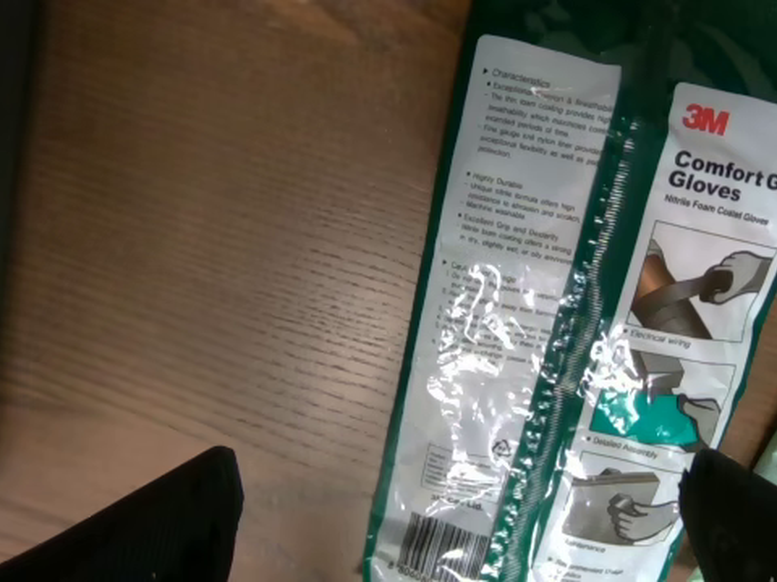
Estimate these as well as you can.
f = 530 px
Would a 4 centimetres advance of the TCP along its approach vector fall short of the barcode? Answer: yes
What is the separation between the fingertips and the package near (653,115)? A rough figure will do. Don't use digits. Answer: fourteen centimetres
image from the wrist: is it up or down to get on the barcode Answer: down
